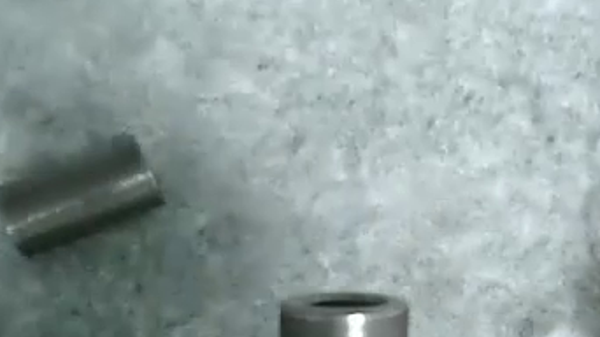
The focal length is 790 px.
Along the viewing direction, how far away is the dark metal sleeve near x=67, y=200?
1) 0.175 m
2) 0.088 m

1)

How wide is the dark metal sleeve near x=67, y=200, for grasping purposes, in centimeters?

1.7 cm

